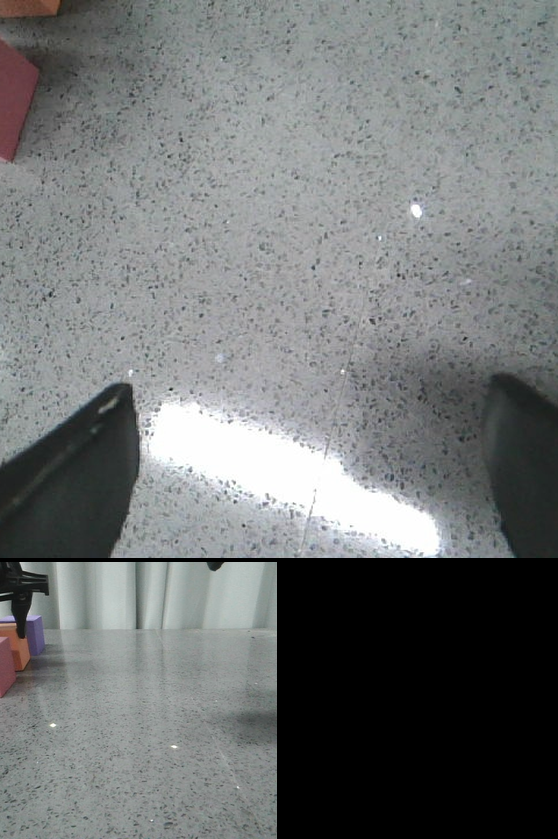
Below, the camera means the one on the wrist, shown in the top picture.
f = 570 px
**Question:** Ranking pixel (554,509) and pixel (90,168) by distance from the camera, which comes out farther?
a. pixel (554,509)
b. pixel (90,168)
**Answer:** b

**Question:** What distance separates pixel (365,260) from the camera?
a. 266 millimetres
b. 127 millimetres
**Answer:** a

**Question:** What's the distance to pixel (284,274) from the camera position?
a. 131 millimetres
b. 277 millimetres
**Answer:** b

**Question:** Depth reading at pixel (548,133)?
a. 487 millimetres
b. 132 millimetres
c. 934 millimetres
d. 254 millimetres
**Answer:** d

